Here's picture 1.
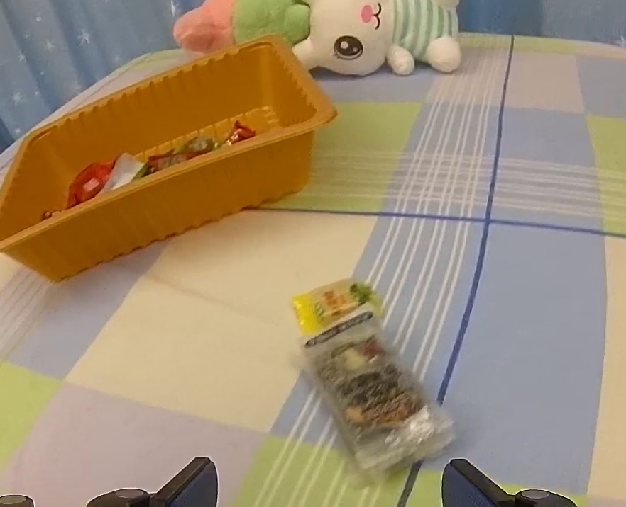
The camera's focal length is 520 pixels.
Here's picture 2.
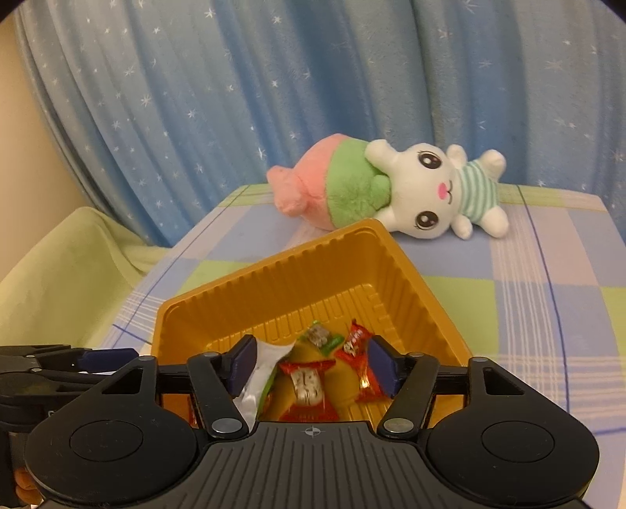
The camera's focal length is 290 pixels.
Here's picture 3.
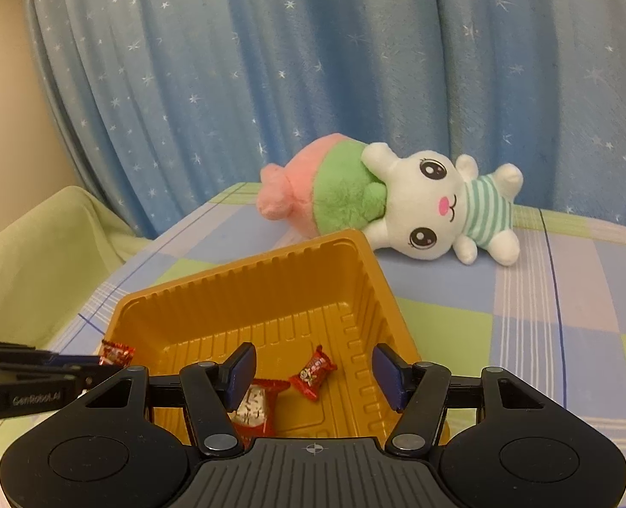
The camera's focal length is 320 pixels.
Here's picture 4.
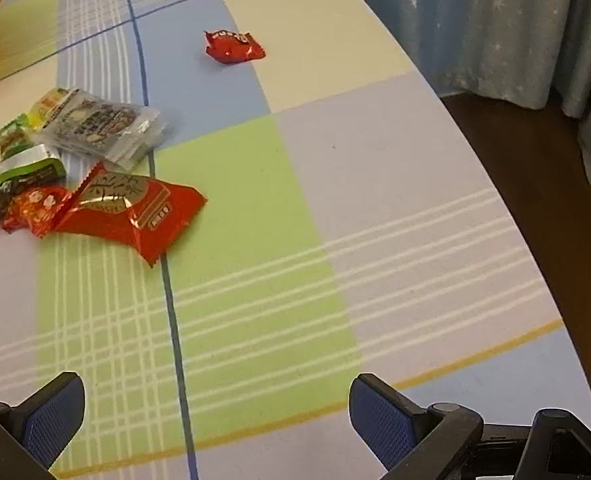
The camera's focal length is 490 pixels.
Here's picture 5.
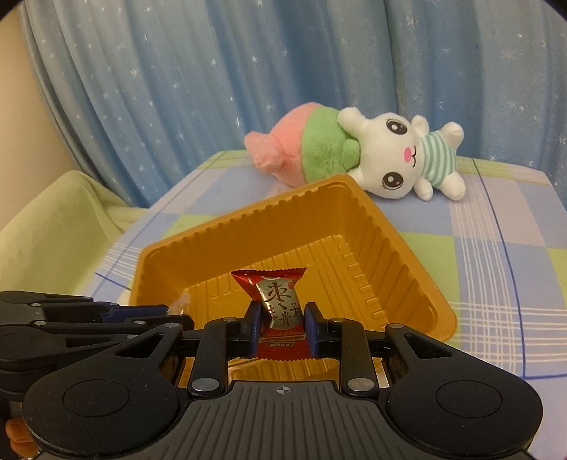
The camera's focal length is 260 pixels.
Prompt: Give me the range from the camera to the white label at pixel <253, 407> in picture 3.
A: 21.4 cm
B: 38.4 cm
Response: A

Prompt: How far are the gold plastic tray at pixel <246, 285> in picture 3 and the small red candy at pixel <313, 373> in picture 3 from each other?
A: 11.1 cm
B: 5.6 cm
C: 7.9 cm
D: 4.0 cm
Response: A

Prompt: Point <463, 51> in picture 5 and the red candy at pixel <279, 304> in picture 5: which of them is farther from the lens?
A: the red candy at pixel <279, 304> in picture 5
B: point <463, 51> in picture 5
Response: B

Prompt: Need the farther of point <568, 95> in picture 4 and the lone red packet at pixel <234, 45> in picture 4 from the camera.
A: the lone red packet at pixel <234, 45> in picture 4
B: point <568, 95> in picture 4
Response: B

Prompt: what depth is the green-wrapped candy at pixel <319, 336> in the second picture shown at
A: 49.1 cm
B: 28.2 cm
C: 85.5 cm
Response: B

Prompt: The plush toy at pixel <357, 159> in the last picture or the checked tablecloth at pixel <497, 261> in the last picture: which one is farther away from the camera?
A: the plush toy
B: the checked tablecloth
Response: A

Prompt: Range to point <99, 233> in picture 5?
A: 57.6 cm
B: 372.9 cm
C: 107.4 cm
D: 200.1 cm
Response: C

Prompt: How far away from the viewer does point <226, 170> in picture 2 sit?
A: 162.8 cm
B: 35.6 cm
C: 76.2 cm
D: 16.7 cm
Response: C

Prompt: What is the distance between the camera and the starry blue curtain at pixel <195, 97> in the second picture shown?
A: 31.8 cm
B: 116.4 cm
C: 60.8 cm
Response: C

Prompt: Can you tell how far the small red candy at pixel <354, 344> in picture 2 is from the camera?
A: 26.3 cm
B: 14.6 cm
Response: A

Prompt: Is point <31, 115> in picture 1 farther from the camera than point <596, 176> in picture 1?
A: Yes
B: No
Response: A

